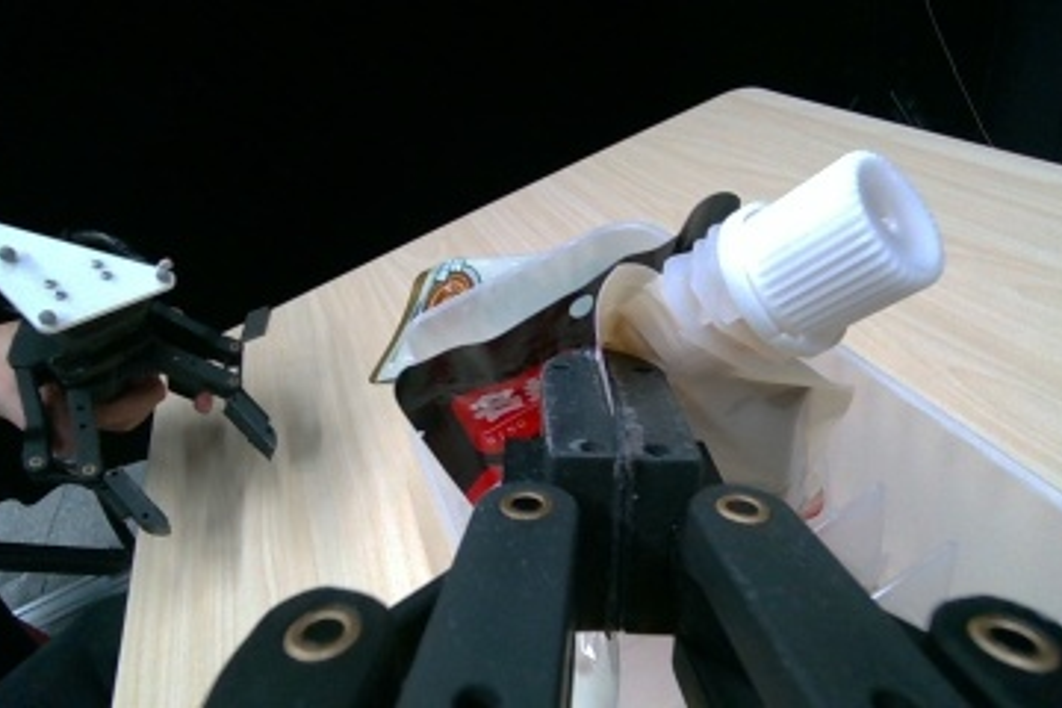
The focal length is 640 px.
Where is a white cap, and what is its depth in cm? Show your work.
Position in the image: (827, 255)
Edges: (786, 197), (852, 322)
Size in pixels = sqrt((852 - 786)^2 + (322 - 197)^2) = 141 px
Real size ≈ 1.9 cm
Depth = focal length * real size / size in pixels = 640 * 1.9 / 141 = 8.6 cm
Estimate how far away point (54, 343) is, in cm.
32.1
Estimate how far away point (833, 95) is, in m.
1.242
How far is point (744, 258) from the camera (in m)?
0.089
